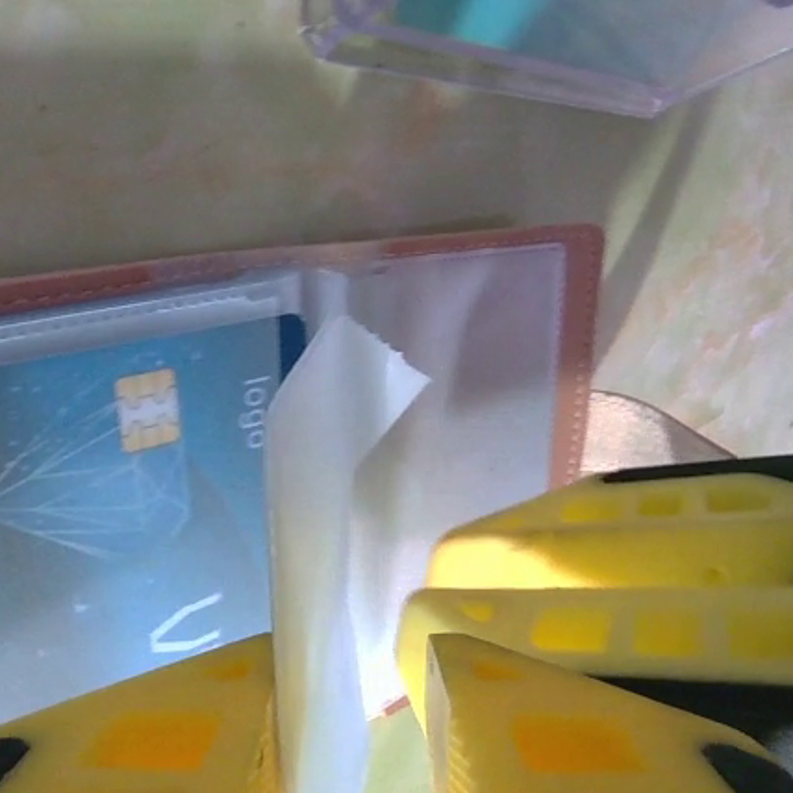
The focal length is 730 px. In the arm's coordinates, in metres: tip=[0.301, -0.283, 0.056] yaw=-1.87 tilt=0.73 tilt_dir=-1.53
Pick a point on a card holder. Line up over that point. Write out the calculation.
Card holder: at (573, 323)
Where the gripper would land: (245, 541)
Offset right in the picture ≈ 0.087 m
Offset up in the picture ≈ 0.025 m
Picture right, in the arm's axes = (cos(yaw), sin(yaw)) = (cos(-1.87), sin(-1.87)) = (-0.295, -0.956)
Picture up, in the arm's axes = (-sin(yaw), cos(yaw)) = (0.956, -0.295)
Move = offset right × picture right + offset up × picture up = 0.087 × (-0.295, -0.956) + 0.025 × (0.956, -0.295) = (-0.002, -0.091) m
Target = tip + move = (0.301, -0.283) + (-0.002, -0.091) = (0.299, -0.374) m
Length of the move = √((-0.002)² + (-0.091)²) = 0.091 m
Lined up already (within 0.02 m)? 0.091 ≥ 0.02, so no
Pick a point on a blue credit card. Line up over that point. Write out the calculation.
Blue credit card: at (112, 488)
Where the gripper would land: (245, 541)
Offset right in the picture ≈ -0.020 m
Offset up in the picture ≈ 0.015 m
Picture right, in the arm's axes = (cos(yaw), sin(yaw)) = (cos(-1.87), sin(-1.87)) = (-0.295, -0.956)
Picture up, in the arm's axes = (-sin(yaw), cos(yaw)) = (0.956, -0.295)
Move = offset right × picture right + offset up × picture up = -0.020 × (-0.295, -0.956) + 0.015 × (0.956, -0.295) = (0.020, 0.015) m
Target = tip + move = (0.301, -0.283) + (0.020, 0.015) = (0.321, -0.268) m
Length of the move = √(0.020² + 0.015²) = 0.025 m
Lined up already (within 0.02 m)? 0.025 ≥ 0.02, so no
